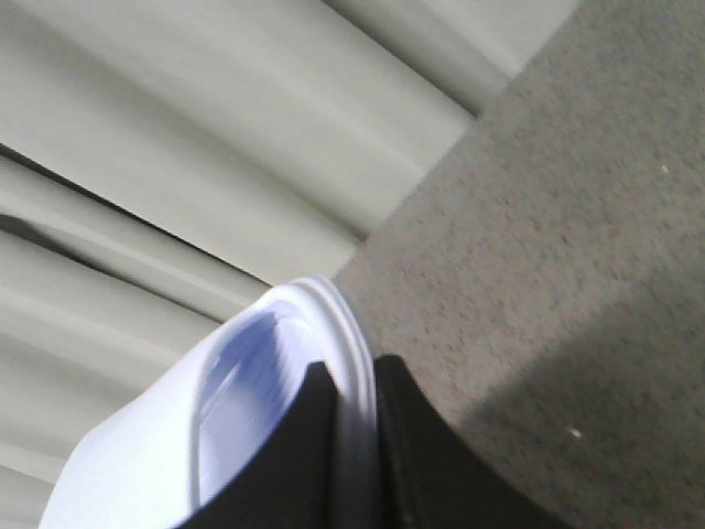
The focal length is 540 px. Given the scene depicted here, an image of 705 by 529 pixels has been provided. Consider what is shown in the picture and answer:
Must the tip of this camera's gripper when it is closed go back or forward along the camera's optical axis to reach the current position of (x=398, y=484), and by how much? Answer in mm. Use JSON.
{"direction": "back", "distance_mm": 45}

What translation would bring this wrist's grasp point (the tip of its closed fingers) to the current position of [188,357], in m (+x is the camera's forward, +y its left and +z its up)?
(0.064, 0.057, -0.003)

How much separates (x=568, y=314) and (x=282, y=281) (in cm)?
34.3

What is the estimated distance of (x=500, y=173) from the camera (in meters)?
0.431

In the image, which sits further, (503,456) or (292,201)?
(292,201)

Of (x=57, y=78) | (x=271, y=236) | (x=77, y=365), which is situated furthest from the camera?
(x=77, y=365)

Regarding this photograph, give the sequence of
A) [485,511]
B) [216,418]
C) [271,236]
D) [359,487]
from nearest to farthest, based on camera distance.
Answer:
[485,511], [359,487], [216,418], [271,236]

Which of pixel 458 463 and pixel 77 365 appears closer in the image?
pixel 458 463

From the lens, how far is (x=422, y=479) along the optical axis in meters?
0.070

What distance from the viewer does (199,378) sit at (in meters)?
0.163

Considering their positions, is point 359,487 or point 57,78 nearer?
point 359,487

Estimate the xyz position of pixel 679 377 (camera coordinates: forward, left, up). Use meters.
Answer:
(0.244, -0.145, -0.056)

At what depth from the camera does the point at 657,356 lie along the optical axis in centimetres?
25.7

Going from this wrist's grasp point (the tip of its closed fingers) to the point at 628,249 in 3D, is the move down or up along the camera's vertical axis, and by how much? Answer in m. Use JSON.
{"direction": "up", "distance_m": 0.034}

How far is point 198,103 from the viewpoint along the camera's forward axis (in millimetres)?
500

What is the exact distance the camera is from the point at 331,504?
6.6 centimetres

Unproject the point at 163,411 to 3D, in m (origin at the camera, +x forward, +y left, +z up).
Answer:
(0.166, 0.059, -0.048)

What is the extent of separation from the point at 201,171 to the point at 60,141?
0.120 m

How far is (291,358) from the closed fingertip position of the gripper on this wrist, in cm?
4.6

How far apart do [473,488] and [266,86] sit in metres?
0.464

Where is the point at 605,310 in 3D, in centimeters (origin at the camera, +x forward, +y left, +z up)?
(29.2, -13.4, -3.1)

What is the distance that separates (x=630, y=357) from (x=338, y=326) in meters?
0.210

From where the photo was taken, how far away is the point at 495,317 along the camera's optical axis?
35.8 cm

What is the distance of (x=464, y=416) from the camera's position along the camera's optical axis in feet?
1.114

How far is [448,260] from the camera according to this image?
0.431 meters

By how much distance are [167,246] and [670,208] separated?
1.482 feet

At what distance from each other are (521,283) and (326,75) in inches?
9.66
